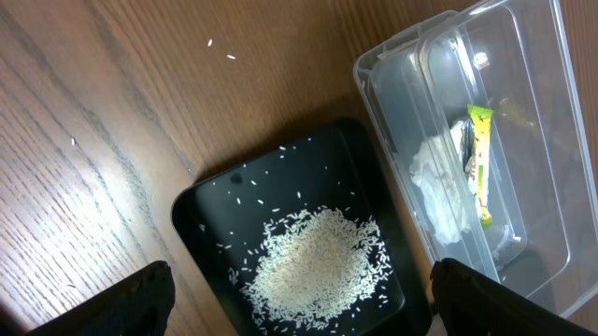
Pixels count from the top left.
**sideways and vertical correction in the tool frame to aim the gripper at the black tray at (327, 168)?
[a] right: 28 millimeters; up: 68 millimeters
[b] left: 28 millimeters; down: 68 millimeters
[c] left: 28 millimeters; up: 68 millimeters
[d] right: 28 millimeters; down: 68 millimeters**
d

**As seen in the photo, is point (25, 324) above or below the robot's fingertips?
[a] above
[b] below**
b

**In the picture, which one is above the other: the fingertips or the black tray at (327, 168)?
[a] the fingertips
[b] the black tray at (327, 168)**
b

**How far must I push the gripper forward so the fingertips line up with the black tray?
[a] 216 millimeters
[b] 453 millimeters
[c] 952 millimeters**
a

